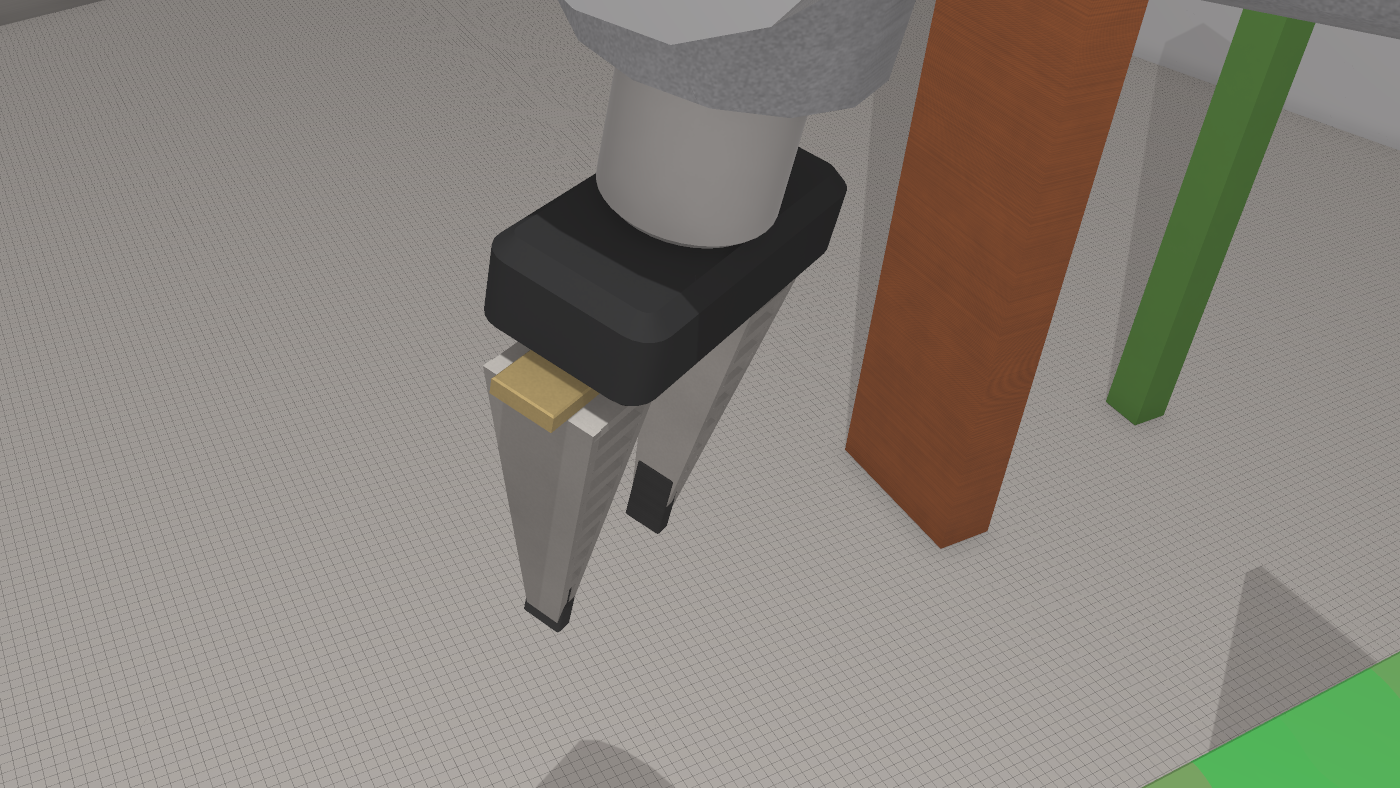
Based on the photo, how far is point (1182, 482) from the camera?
217.8cm

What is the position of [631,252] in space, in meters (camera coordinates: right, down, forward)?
(-0.017, -0.034, 0.321)

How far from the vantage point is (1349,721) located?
0.84m

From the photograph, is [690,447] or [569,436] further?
[690,447]

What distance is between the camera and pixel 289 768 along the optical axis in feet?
5.23

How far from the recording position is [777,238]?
0.34m

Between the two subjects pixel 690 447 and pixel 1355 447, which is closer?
pixel 690 447

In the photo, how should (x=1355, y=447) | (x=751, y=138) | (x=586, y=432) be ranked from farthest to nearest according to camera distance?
(x=1355, y=447), (x=586, y=432), (x=751, y=138)

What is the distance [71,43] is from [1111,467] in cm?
253.6

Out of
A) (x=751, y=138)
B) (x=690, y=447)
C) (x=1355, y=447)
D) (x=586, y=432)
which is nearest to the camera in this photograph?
(x=751, y=138)

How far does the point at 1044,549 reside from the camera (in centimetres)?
202.0

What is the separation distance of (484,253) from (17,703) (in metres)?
1.20

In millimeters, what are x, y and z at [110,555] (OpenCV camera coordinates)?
(-823, 225, 1842)

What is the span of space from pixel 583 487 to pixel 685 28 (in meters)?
0.14

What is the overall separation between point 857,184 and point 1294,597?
4.308 feet

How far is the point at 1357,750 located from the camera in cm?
82.1

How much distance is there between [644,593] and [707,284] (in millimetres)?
1585

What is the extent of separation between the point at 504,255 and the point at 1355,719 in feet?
2.43

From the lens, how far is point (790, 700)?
174.4 cm

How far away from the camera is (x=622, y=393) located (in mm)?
317

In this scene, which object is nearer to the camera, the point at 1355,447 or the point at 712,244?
the point at 712,244

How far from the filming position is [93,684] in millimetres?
1666

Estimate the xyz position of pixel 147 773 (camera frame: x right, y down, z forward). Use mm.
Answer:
(-658, 452, 1572)
